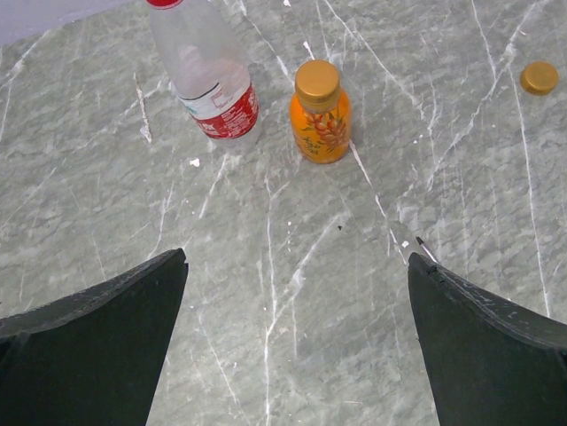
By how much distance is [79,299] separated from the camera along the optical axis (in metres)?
0.10

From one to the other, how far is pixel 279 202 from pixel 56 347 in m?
0.36

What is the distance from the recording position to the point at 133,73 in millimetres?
512

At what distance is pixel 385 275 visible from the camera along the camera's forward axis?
1.304 ft

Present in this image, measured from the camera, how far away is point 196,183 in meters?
0.46

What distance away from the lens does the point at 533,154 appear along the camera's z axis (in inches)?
16.24

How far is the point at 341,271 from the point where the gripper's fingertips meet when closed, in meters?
0.27

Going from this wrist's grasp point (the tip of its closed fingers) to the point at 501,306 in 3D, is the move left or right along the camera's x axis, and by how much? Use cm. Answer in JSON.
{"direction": "right", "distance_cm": 4.8}

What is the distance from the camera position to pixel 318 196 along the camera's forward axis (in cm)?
43.2

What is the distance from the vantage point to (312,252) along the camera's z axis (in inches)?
16.33

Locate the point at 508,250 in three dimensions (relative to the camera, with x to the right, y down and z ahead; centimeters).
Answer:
(24.0, 4.0, 38.7)

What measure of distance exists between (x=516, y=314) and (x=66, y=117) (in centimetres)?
55.3

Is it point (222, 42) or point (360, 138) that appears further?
point (360, 138)

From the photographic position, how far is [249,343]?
0.40 m

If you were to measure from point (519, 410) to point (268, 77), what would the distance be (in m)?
0.47

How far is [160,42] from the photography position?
0.958 ft

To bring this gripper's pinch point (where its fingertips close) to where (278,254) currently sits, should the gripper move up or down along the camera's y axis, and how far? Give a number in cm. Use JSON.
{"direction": "down", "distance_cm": 2.7}

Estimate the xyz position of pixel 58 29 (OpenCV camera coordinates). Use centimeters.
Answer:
(-31.0, -25.2, 54.8)

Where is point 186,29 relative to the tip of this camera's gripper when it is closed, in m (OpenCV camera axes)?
(-0.076, -0.153, 0.136)

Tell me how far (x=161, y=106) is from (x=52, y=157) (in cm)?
14.6

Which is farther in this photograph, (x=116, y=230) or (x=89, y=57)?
(x=89, y=57)

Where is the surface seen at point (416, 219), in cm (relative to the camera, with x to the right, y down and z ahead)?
(14.7, 0.7, 41.0)

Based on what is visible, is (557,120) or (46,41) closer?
(557,120)

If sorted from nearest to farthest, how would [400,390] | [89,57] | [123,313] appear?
[123,313]
[400,390]
[89,57]

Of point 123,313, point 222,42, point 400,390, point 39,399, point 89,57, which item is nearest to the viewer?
point 39,399

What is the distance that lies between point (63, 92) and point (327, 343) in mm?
458

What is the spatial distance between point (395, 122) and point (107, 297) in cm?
40.9
